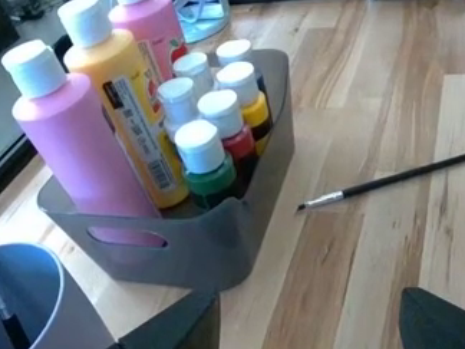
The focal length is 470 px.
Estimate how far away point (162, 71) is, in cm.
35.4
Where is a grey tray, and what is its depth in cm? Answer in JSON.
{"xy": [204, 260], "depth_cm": 30.1}
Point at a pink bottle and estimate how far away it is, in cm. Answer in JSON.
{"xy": [58, 112], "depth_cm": 26.2}
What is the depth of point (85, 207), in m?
0.308
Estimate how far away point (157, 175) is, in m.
0.361
